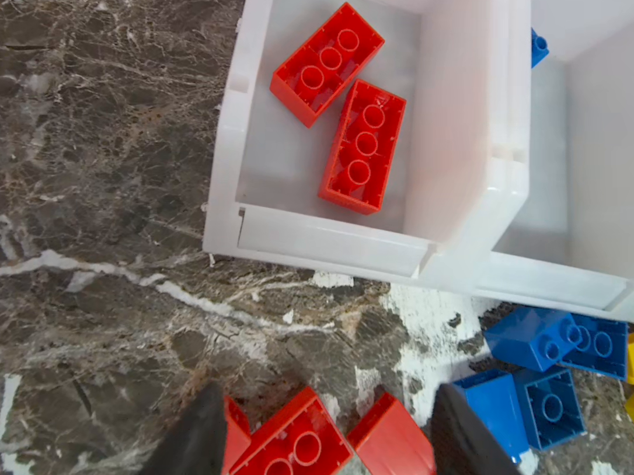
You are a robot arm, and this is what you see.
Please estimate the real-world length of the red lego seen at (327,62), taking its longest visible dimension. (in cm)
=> Probably 6.8 cm.
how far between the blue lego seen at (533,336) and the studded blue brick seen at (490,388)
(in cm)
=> About 3.7 cm apart.
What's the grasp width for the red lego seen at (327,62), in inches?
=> About 1.3 in across.
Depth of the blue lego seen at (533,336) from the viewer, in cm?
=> 20.6 cm.
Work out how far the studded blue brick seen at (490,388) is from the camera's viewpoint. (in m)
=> The studded blue brick seen at (490,388) sits about 0.216 m away.
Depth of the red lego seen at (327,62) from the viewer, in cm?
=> Maybe 22.8 cm.
